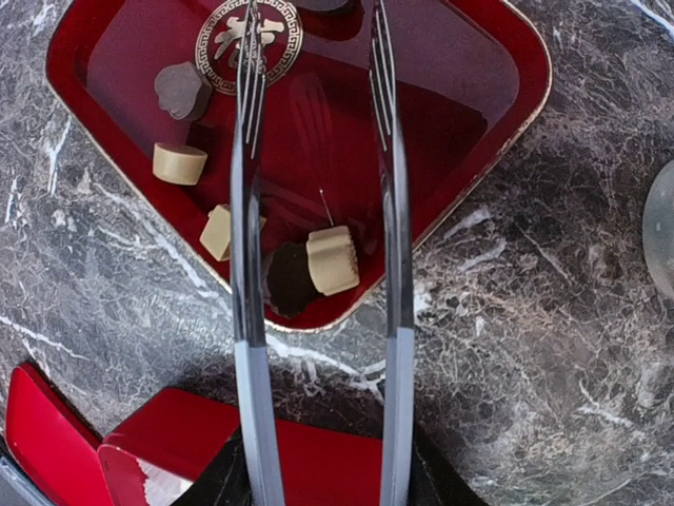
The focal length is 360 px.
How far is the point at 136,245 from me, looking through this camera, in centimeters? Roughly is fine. About 18 cm.
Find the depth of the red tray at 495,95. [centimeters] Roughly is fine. Estimated at 13 cm.
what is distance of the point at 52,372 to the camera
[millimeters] Somewhere near 222 mm.
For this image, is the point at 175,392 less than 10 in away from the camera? Yes.
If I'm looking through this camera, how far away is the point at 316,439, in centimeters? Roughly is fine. The camera is 17 cm from the point at 316,439.
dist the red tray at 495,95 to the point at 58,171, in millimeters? About 251 mm apart.
